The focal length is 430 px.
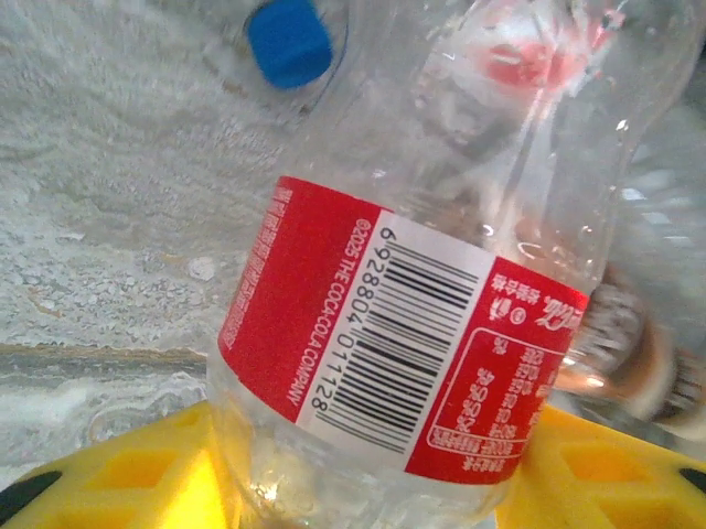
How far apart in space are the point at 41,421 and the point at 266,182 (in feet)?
0.434

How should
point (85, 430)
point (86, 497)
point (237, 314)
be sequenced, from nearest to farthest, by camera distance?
point (86, 497)
point (237, 314)
point (85, 430)

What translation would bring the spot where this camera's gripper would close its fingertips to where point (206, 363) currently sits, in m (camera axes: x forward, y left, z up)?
(0.089, 0.065, -0.006)

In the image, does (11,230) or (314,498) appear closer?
(314,498)

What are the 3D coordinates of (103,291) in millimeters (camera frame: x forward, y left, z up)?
(177, 106, -11)

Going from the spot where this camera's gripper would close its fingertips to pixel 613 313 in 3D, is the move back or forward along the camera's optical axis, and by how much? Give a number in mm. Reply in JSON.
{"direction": "forward", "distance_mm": 65}

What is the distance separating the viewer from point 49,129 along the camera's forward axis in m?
0.179

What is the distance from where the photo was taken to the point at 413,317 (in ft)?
0.207

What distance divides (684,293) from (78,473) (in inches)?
10.69

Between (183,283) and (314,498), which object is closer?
(314,498)

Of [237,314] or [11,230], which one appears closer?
[237,314]

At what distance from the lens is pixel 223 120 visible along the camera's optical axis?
0.192 metres

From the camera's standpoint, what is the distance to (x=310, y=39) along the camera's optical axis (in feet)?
0.534

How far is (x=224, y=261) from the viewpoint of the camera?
0.187m

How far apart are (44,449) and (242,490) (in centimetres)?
14.6

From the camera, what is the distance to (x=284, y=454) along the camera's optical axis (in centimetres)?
6.8

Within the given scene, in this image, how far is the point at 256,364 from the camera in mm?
72

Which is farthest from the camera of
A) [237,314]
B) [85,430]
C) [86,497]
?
[85,430]

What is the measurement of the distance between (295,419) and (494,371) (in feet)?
0.103

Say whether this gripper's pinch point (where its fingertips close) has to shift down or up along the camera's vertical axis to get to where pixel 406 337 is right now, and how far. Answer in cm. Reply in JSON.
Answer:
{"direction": "up", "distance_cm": 2.4}

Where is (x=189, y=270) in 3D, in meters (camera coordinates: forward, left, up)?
(0.184, 0.072, -0.002)

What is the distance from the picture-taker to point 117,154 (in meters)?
0.183

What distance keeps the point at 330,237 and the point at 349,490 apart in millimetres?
39

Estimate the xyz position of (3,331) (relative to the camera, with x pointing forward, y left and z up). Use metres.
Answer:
(0.170, 0.141, -0.026)

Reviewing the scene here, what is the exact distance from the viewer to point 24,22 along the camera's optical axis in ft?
0.593

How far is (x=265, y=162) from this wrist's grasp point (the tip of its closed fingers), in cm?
13.7
